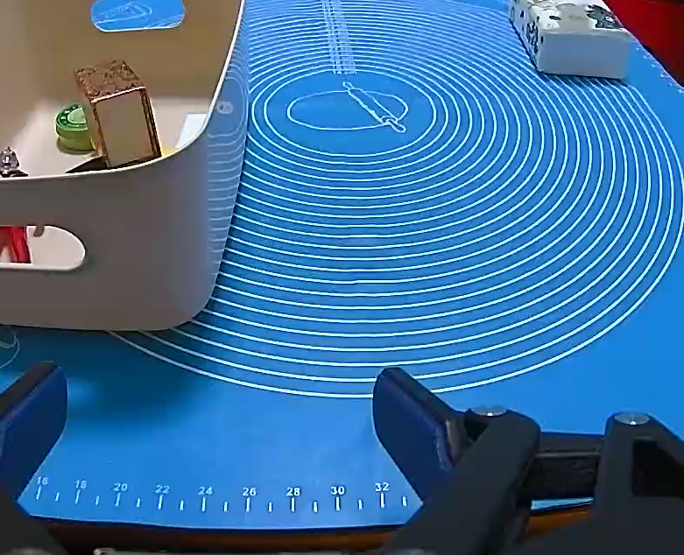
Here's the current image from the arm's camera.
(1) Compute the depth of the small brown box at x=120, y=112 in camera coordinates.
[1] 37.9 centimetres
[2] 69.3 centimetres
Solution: [1] 37.9 centimetres
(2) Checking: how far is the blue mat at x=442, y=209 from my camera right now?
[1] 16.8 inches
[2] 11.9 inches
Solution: [1] 16.8 inches
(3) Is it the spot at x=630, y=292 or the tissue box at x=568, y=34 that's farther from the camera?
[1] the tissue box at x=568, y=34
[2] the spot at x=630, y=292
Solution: [1] the tissue box at x=568, y=34
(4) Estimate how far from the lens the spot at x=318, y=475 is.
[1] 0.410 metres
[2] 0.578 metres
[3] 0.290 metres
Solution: [3] 0.290 metres
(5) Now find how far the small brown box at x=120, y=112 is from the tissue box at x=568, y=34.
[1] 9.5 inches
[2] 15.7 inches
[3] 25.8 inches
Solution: [2] 15.7 inches
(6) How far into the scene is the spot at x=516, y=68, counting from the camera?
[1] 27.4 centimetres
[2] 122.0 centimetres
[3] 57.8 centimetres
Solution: [3] 57.8 centimetres
